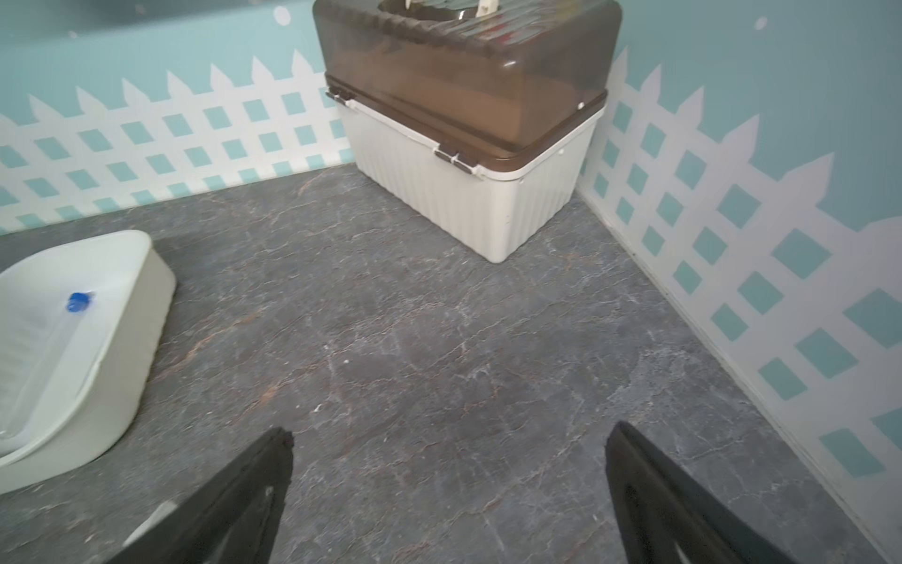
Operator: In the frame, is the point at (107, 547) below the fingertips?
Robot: yes
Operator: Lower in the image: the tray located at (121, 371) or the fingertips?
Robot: the fingertips
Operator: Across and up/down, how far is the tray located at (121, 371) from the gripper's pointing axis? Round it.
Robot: left: 30 centimeters and down: 12 centimeters
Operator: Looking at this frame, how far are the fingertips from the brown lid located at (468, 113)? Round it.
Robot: 27 centimeters
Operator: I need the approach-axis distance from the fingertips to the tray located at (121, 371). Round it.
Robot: 16 centimeters
